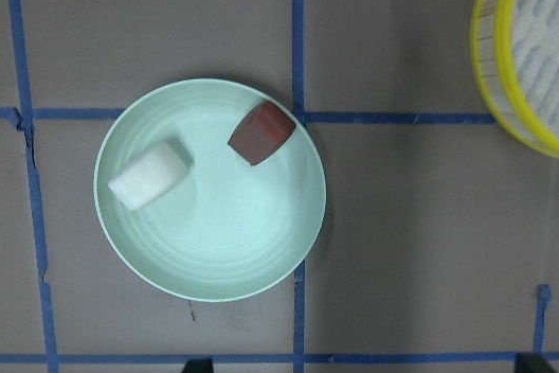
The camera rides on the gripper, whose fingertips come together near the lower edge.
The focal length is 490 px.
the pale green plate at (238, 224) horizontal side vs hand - left
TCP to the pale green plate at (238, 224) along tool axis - 11.5 in
